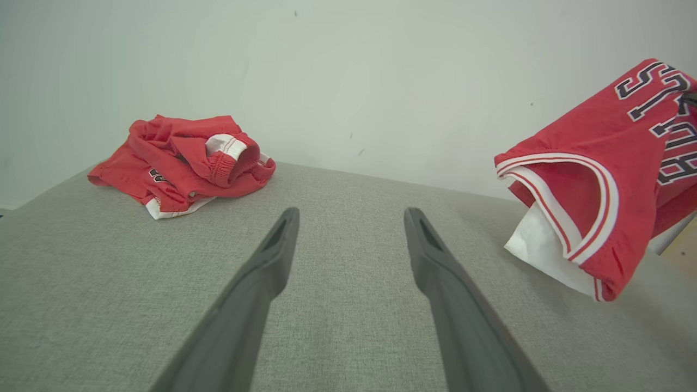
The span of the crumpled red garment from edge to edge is 11 centimetres.
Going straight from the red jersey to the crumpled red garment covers 44 centimetres.
